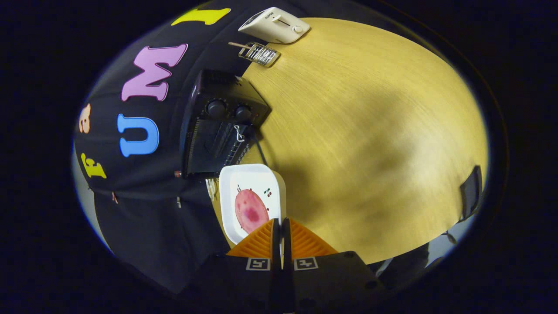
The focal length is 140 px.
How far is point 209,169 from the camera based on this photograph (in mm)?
431

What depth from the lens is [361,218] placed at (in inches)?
7.86

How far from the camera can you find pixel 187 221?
0.890 metres

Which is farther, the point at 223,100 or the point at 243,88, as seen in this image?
the point at 243,88

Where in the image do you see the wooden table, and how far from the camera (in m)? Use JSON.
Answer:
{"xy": [370, 130], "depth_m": 0.188}

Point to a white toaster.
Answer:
[274, 24]

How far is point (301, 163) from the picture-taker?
0.287 meters

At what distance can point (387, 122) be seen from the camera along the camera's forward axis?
0.546 ft

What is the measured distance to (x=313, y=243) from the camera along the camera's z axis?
3.70 inches

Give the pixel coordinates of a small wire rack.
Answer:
(260,53)

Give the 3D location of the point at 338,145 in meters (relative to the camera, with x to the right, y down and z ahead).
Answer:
(0.095, -0.033, 0.229)

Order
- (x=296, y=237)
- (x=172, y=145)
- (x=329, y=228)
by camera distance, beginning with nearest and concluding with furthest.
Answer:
(x=296, y=237) → (x=329, y=228) → (x=172, y=145)

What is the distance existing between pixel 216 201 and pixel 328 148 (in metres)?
0.652

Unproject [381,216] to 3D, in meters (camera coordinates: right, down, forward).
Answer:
(0.159, 0.100, 0.174)

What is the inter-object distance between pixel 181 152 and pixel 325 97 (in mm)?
381

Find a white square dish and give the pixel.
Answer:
(244,179)

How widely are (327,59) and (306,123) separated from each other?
180mm

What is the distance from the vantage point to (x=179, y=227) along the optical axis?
2.709 ft

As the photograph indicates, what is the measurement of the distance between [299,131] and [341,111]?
0.101 meters

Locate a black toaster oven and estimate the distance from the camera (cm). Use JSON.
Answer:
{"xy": [218, 126], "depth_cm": 31.0}

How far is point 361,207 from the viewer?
201 millimetres

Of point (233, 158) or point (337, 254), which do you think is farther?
point (233, 158)
